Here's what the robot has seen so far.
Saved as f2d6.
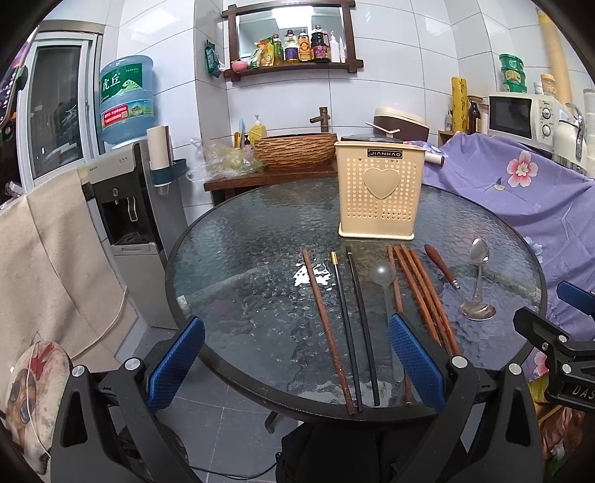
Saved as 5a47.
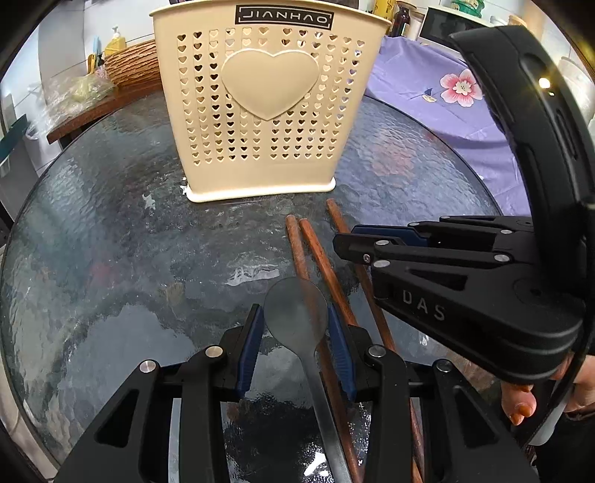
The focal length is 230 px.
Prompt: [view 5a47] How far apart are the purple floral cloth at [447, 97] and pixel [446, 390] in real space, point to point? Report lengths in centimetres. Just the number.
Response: 81.8

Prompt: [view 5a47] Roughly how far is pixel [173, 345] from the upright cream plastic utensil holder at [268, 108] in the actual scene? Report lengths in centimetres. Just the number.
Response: 15.7

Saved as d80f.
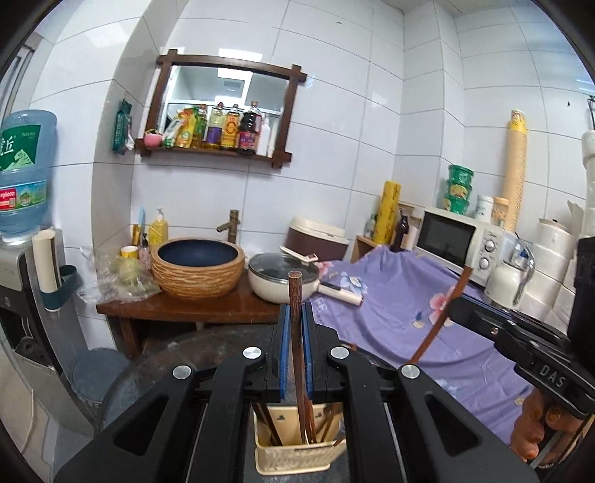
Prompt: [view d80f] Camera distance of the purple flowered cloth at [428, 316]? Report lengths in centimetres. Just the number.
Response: 77.5

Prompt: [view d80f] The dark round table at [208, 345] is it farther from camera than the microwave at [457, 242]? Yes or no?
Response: No

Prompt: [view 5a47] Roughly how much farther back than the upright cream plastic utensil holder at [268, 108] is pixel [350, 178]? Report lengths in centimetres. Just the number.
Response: 9.7

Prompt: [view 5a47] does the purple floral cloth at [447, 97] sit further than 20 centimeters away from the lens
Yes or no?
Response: Yes

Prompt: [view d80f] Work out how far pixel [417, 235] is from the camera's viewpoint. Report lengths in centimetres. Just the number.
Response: 104.9

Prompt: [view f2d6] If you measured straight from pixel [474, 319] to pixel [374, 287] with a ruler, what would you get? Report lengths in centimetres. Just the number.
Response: 12.9

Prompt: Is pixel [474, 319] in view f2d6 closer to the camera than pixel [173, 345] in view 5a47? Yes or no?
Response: No

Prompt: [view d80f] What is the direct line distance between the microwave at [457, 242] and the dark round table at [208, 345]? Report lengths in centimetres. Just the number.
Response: 102.3

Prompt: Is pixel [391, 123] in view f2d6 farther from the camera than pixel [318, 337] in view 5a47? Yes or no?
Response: Yes

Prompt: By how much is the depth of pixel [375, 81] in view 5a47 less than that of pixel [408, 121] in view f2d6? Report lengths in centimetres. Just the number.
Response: 36.6

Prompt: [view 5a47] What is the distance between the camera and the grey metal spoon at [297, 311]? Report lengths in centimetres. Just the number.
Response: 13.5

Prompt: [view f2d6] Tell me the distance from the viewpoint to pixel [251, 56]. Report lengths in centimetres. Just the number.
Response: 88.8

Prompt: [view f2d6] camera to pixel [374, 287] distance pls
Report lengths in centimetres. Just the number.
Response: 26.6

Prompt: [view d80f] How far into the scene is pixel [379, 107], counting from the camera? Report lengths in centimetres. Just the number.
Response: 115.2

